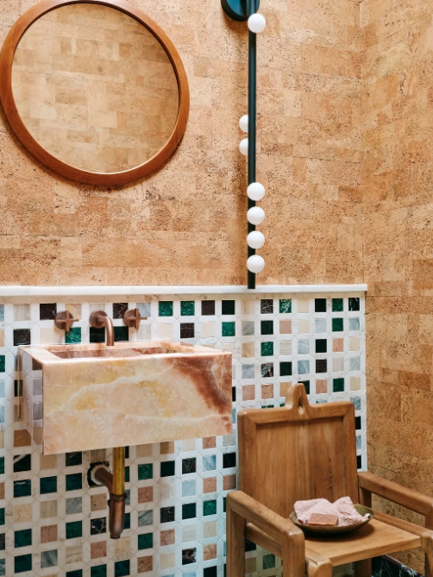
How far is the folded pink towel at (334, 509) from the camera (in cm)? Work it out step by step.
Edges: (296, 516), (359, 512)
True span: about 18.5 cm
Span in pixels = sqrt((359 - 296)^2 + (516 - 512)^2) = 63 px
Focal length: about 640 px
Depth = focal length * true span / span in pixels = 640 * 18.5 / 63 = 187.9 cm
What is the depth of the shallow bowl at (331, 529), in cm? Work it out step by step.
Edges: (290, 520), (373, 512)
True span: about 24.0 cm
Span in pixels = sqrt((373 - 290)^2 + (520 - 512)^2) = 83 px
Depth = focal length * true span / span in pixels = 640 * 24.0 / 83 = 185.1 cm
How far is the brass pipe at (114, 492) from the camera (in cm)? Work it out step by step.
Edges: (114, 448), (116, 539)
True span: about 24.6 cm
Span in pixels = sqrt((116 - 114)^2 + (539 - 448)^2) = 91 px
Depth = focal length * true span / span in pixels = 640 * 24.6 / 91 = 173.0 cm
